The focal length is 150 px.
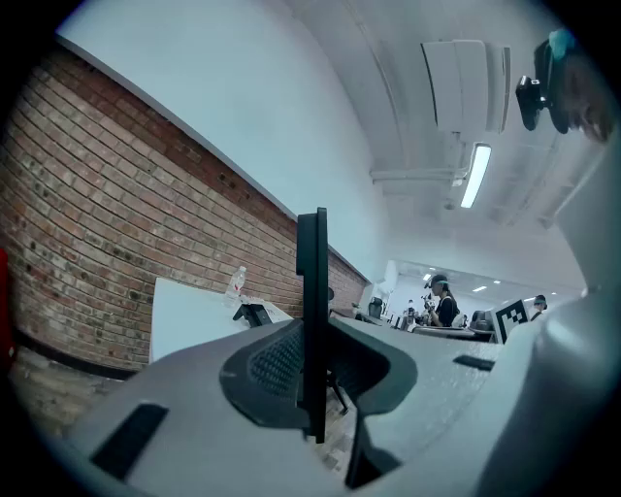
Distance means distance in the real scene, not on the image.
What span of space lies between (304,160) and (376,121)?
1493mm

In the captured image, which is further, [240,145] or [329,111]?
[329,111]

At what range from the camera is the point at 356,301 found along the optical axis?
292.3 cm

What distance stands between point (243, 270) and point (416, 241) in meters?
3.51

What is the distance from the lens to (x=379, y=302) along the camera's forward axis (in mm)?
3223

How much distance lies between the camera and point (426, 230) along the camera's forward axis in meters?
2.83

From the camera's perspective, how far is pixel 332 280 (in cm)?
191.1

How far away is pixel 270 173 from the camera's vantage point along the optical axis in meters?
0.80

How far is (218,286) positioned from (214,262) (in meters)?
0.16

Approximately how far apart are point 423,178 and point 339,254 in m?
1.60

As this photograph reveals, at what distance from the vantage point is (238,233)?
2.828ft

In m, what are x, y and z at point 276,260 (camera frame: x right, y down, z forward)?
(-0.282, 0.103, 1.133)

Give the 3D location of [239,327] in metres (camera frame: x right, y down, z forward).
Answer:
(-0.314, 0.347, 0.552)

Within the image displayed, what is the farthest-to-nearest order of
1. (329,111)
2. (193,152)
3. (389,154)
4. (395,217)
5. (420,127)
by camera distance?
(395,217) → (389,154) → (420,127) → (329,111) → (193,152)

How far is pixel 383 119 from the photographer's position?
1444mm

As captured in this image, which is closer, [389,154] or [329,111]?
[329,111]

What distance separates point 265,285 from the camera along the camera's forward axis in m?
1.09

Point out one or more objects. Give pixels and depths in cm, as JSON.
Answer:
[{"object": "handset", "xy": [257, 314], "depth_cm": 57.9}]
